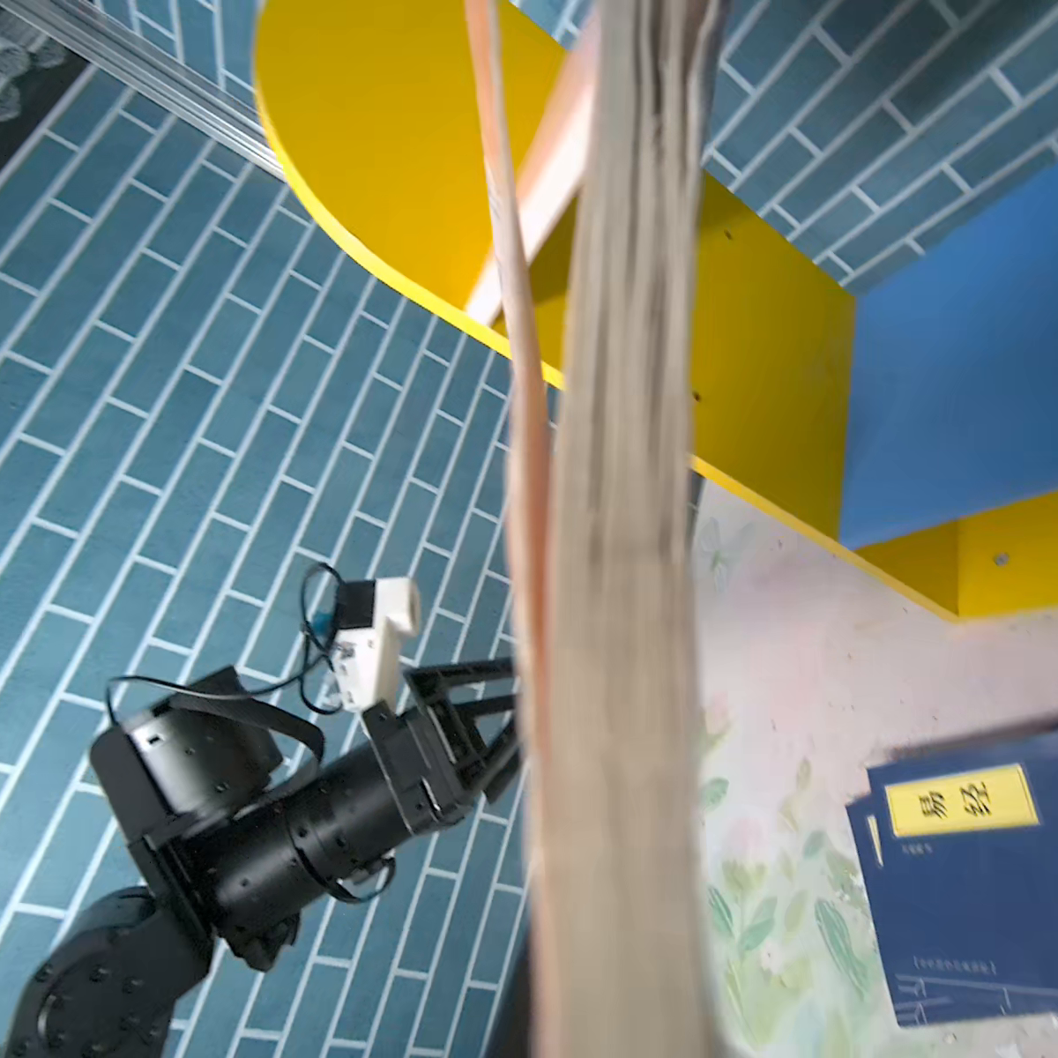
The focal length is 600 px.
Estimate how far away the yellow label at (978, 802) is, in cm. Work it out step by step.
True span ~ 8.7 cm
Opposite edges: (890, 817), (1029, 794)
Span in the image = sqrt((1029 - 890)**2 + (817 - 794)**2) = 141 px
Distance = focal length * true span / span in the image = 600 * 8.7 / 141 = 37.0 cm
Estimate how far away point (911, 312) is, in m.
0.41
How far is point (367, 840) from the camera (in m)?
0.29
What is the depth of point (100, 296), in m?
0.59
